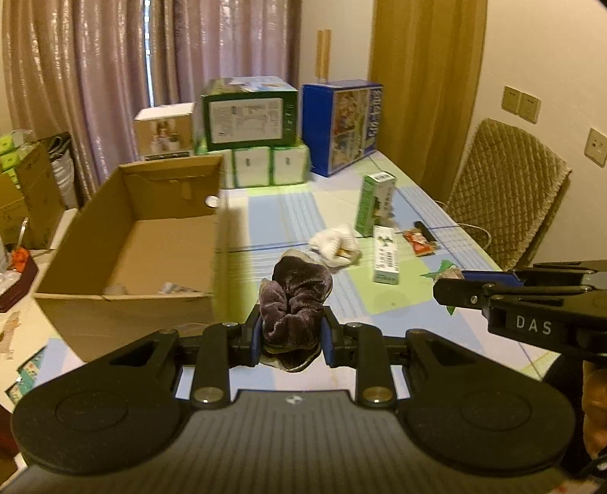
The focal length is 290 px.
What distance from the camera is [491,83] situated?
799 mm

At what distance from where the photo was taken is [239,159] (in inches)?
24.08

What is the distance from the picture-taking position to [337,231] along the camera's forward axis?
1.514 ft

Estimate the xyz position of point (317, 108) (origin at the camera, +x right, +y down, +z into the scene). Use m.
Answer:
(0.035, -0.325, 0.627)

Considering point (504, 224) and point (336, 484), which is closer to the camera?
point (336, 484)

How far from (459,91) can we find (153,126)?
41.20 inches

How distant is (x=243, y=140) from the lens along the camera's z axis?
1.934 ft

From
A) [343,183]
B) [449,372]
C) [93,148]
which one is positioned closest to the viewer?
[449,372]

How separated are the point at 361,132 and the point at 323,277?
0.709 m

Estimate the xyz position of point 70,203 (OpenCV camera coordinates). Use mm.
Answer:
(-1316, -238, 1238)

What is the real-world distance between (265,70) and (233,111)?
3.636 ft

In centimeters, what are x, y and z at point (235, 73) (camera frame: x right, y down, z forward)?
(-35.9, -92.2, 131.2)

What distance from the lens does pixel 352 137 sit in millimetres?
734

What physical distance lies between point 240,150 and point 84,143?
1329 mm

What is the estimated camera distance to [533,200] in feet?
2.290

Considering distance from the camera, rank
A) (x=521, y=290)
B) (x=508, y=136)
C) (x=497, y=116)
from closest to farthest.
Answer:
(x=521, y=290), (x=508, y=136), (x=497, y=116)

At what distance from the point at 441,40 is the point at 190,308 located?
107.4cm

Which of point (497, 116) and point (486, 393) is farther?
point (497, 116)

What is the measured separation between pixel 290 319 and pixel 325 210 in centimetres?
48.7

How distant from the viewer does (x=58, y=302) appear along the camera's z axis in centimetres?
21.1

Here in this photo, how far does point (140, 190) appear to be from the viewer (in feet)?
1.619

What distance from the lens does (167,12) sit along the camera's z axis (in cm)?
98.2

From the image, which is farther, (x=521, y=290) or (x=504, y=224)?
(x=504, y=224)
